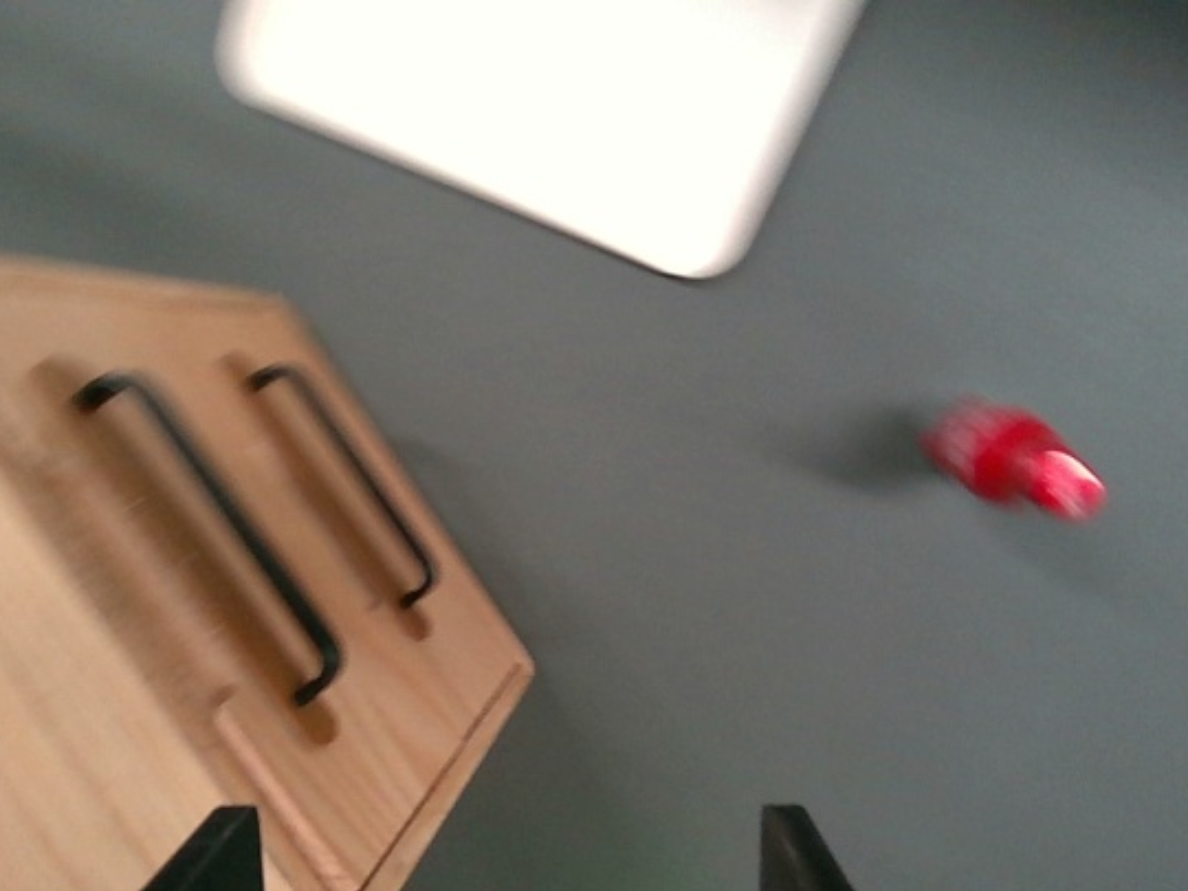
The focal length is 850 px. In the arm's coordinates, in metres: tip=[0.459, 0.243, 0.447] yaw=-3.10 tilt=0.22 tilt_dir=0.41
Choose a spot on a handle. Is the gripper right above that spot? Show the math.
Handle: pixel (108, 386)
Spot straight below the gripper: (676, 472)
Error right in the image ≈ -0.225 m
Error up in the image ≈ 0.073 m
Image right, in the arm's axes = (cos(yaw), sin(yaw)) = (cos(-3.10), sin(-3.10)) = (-0.999, -0.042)
Image up, in the arm's axes = (-sin(yaw), cos(yaw)) = (0.042, -0.999)
Move = error right × image right + error up × image up = -0.225 × (-0.999, -0.042) + 0.073 × (0.042, -0.999) = (0.228, -0.063) m
Target = tip + move = (0.459, 0.243) + (0.228, -0.063) = (0.687, 0.180) m
Length of the move = √(0.228² + (-0.063)²) = 0.237 m
Lined up (within 0.02 m)? 0.237 ≥ 0.02, so no
